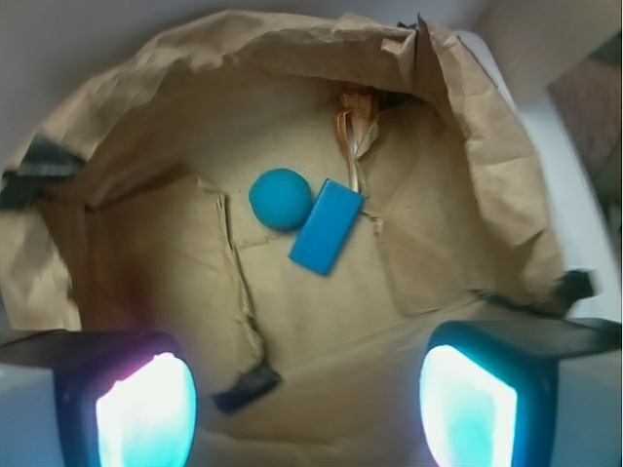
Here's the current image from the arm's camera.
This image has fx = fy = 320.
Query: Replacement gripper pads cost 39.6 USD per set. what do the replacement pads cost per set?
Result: They cost 39.6 USD per set.
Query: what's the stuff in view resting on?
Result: It's resting on creased brown paper, held in places with black tape.
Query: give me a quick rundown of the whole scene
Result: A wrist or gripper camera looks down at crumpled brown paper with raised edges and bits of black tape. A blue ball and a blue rectangular block sit close together near the middle, with a thin coppery strip just above them. Two gripper fingers with glowing cyan pads show at the bottom corners.
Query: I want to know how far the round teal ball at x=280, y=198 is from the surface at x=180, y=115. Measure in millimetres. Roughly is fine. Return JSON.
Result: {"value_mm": 86}
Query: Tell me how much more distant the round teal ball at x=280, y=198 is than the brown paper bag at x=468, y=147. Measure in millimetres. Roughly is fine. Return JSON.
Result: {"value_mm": 71}
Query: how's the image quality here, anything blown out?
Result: The image is a bit soft and hazy, and the glowing gripper pads at the bottom are overexposed.
